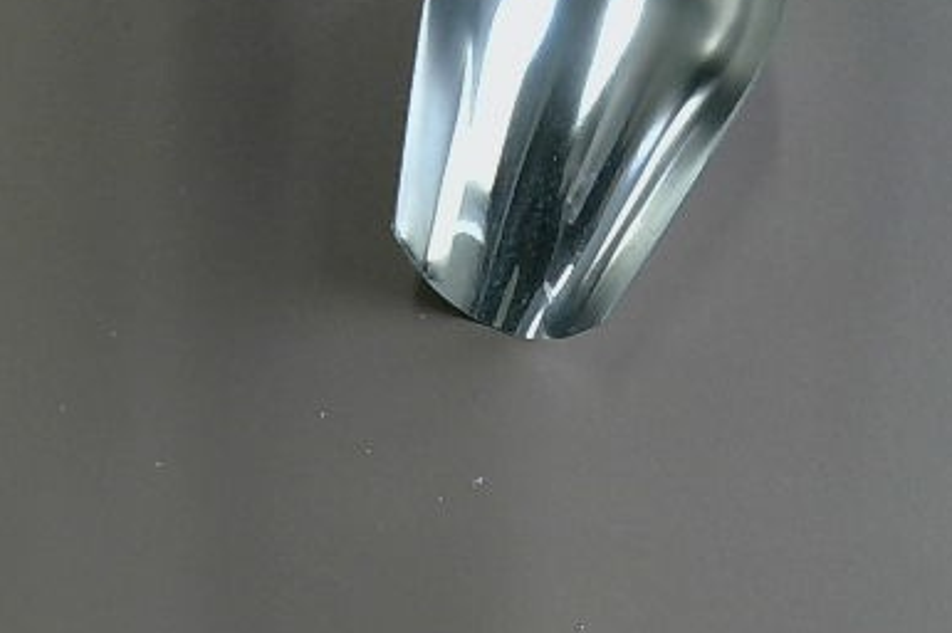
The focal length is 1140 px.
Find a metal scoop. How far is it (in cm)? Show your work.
Pixel: (602, 18)
Opposite edges: (416, 77), (727, 122)
Apparent size = sqrt((727 - 416)^2 + (122 - 77)^2) = 314 px
Real size: about 8.8 cm
Distance from the camera = focal length * real size / apparent size = 1140 * 8.8 / 314 = 31.9 cm
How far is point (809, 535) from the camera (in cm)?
34.3
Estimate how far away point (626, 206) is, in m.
0.327
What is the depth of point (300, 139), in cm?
35.6
